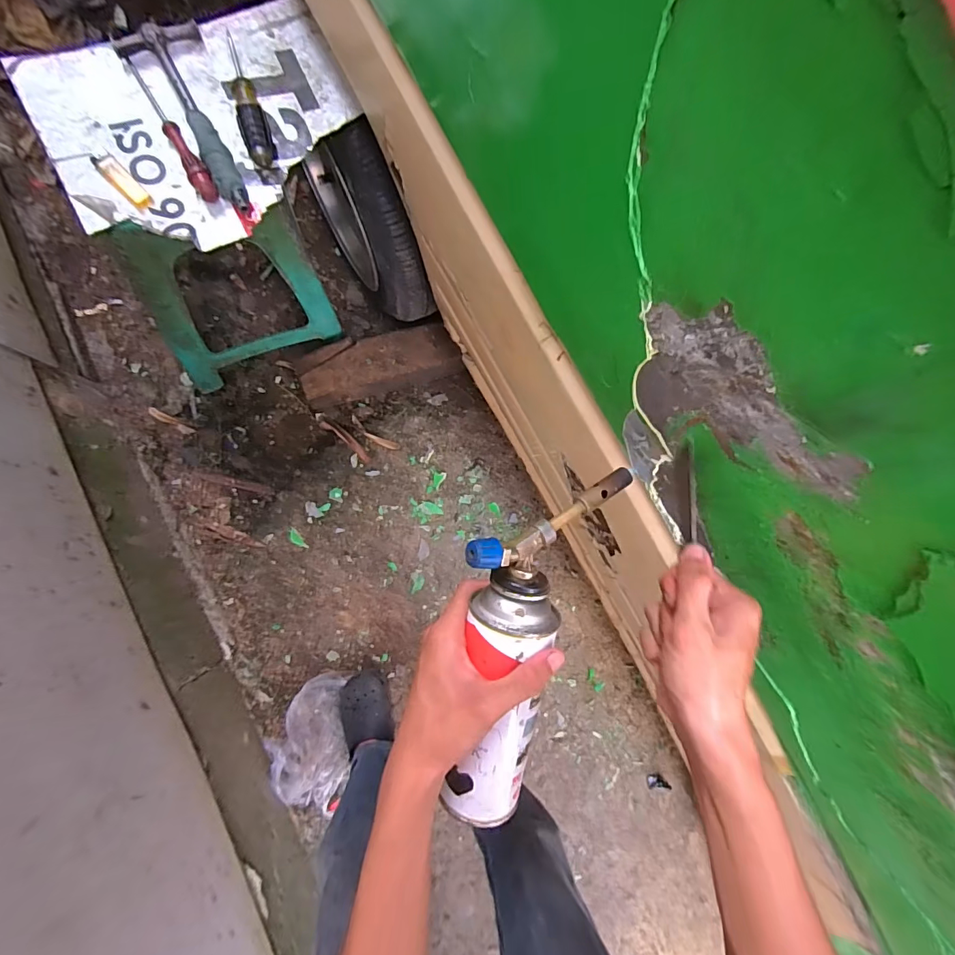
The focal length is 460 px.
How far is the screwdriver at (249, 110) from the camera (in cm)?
59.3
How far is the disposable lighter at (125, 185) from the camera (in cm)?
56.0
